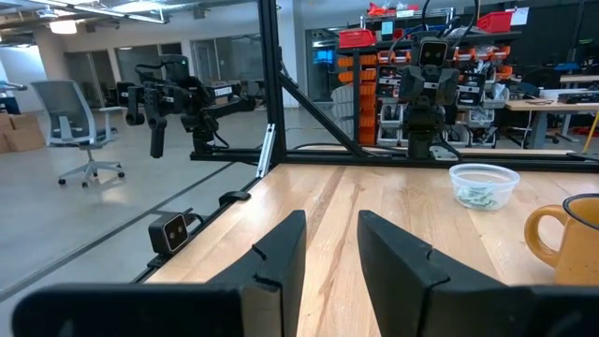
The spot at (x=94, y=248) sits 204.6 cm from the camera.
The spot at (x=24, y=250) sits 208.0 cm from the camera.
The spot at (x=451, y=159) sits 68.9 cm from the camera.
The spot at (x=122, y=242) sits 208.6 cm from the camera.
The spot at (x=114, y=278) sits 171.7 cm from the camera.
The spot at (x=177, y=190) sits 296.7 cm from the camera.
